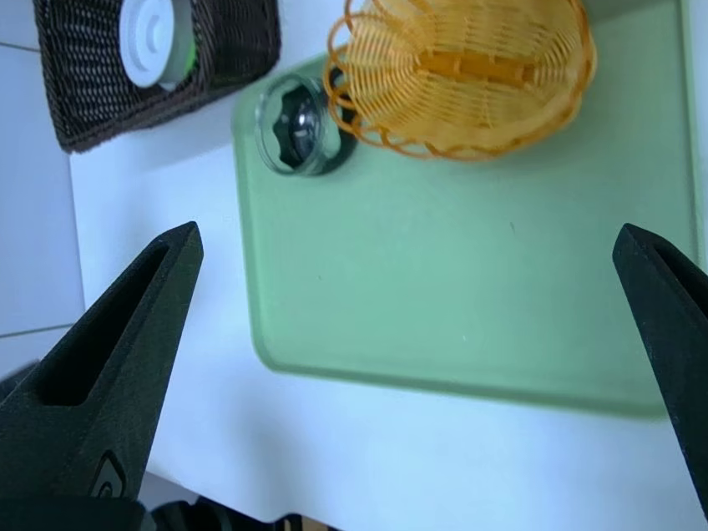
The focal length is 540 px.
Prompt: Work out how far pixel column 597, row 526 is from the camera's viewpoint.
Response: 33.0 centimetres.

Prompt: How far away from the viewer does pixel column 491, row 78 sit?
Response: 33.4 centimetres.

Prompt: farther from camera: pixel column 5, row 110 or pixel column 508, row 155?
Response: Pixel column 5, row 110.

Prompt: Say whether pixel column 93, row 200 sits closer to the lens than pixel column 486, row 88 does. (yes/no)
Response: No.

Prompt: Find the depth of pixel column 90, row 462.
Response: 6.6 centimetres.

